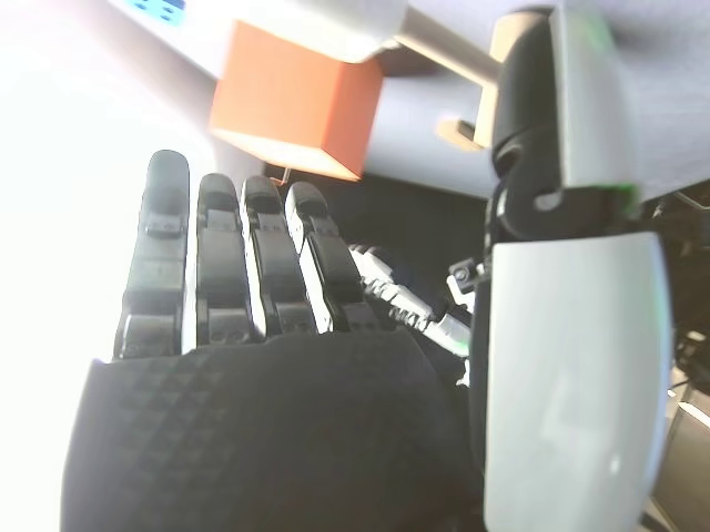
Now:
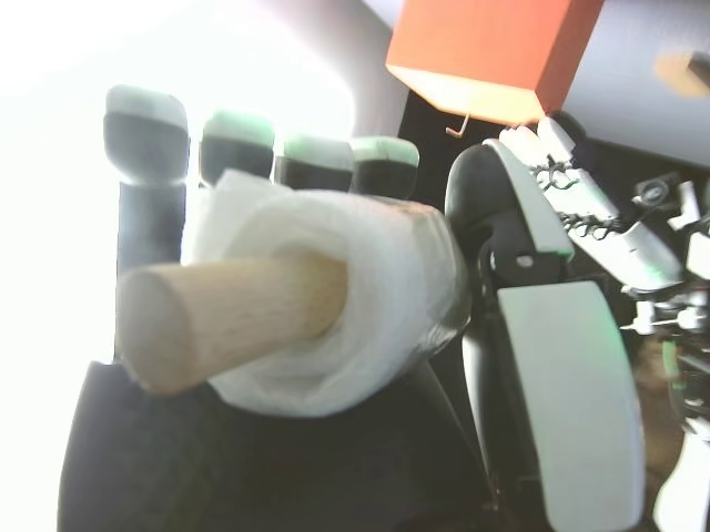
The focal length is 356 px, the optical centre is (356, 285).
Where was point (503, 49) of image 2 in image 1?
[296, 118]
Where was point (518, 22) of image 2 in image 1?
[305, 99]
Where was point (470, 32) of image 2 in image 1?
[272, 105]
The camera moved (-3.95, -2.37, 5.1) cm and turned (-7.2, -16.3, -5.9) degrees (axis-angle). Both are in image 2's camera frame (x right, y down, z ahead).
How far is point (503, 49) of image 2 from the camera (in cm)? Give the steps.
In image 1: (296, 118)
Lens distortion: too large to triangulate
Depth ≈ 19.1 cm
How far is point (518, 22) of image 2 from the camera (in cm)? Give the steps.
In image 1: (305, 99)
Lens distortion: too large to triangulate
Depth ≈ 18.4 cm
